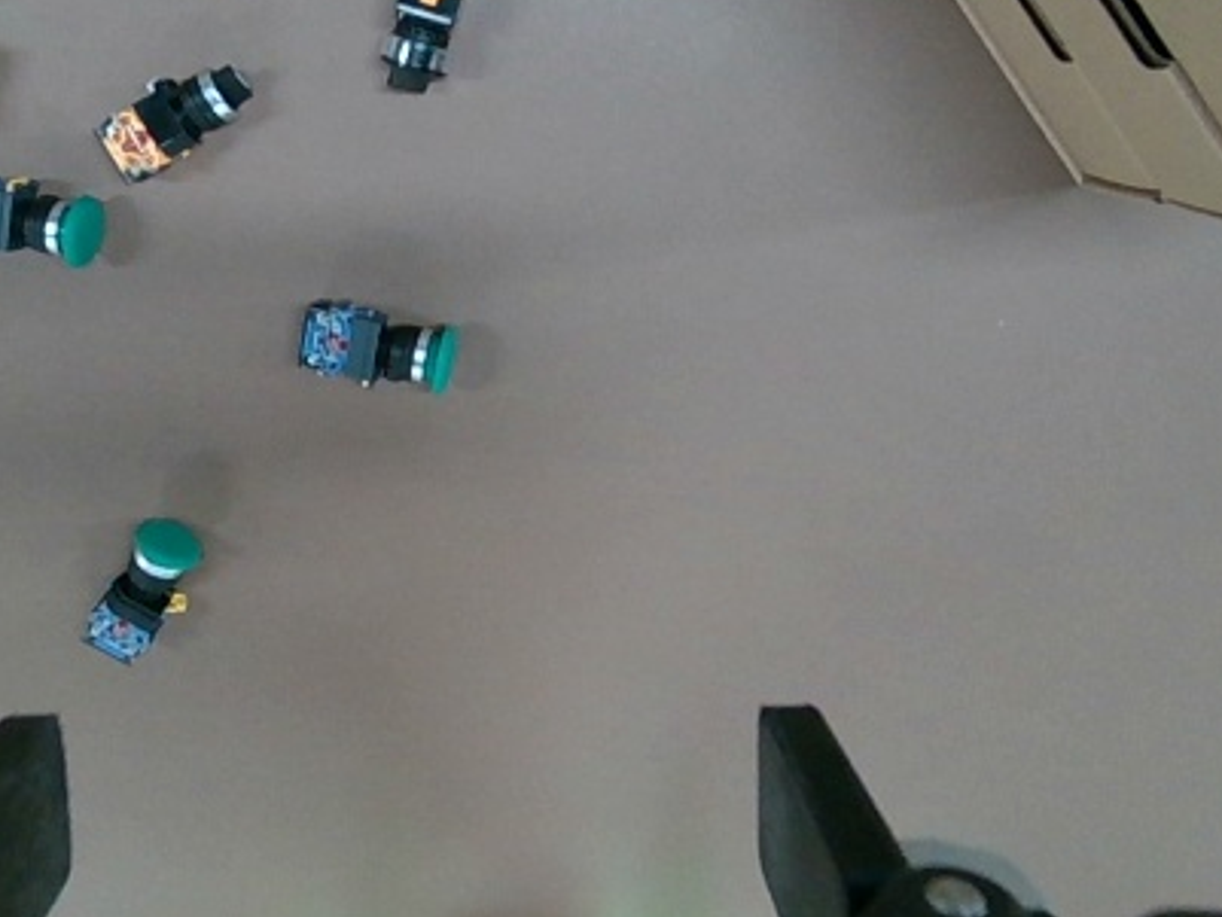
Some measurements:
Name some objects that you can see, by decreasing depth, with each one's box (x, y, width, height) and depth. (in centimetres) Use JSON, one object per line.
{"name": "green push button switch", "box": [134, 518, 70, 61], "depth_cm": 63.7}
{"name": "green push button switch", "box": [424, 326, 36, 67], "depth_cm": 60.7}
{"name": "green push button switch", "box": [55, 195, 52, 73], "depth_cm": 60.1}

